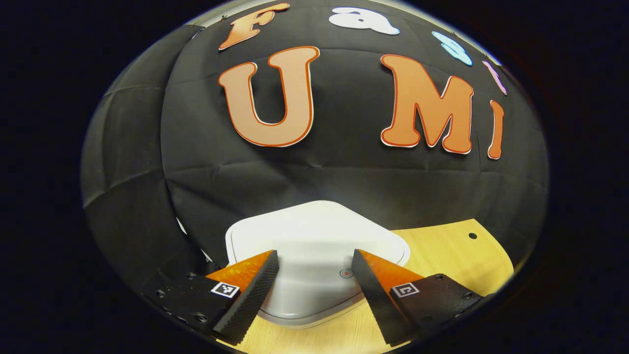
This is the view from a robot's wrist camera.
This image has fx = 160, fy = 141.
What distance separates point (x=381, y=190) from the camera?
0.476 m

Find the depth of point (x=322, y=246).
0.194 m

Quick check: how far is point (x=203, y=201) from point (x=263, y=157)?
0.346 m

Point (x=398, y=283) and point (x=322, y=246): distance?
0.134 m

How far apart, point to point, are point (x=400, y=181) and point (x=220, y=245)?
0.828 m

